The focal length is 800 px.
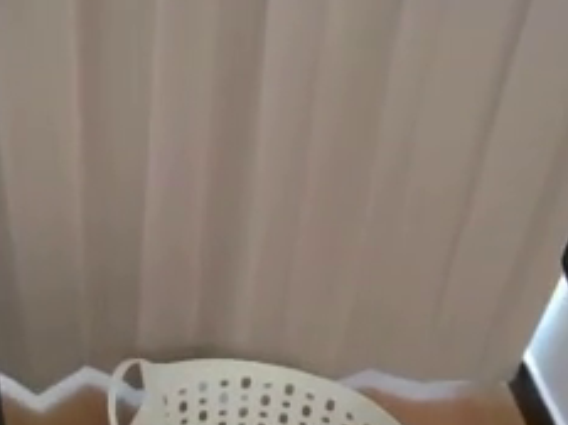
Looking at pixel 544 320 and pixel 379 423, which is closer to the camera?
pixel 379 423

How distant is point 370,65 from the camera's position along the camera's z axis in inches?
48.40

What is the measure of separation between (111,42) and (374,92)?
41.1cm

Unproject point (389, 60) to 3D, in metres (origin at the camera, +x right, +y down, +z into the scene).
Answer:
(0.156, -0.228, 1.232)

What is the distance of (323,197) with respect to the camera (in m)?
1.381

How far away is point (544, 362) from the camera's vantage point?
1.733 meters

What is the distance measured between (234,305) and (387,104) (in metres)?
0.491

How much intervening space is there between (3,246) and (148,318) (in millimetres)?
314

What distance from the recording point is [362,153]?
133.6 centimetres

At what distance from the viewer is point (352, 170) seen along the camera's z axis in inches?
53.30

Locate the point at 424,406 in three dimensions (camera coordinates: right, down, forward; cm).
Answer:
(29.7, 41.9, 169.9)

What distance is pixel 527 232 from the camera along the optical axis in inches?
59.88

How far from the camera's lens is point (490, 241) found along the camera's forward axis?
1518 mm

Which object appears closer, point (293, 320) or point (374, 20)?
point (374, 20)

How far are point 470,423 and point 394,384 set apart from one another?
0.580 ft

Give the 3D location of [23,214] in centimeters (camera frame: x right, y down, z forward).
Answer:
(-44.5, 0.4, 131.6)

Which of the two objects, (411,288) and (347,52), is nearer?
(347,52)

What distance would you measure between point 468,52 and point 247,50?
346 millimetres

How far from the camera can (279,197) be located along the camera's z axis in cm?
136.1

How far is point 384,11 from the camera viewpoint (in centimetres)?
117.9

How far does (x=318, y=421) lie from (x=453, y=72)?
0.594 metres
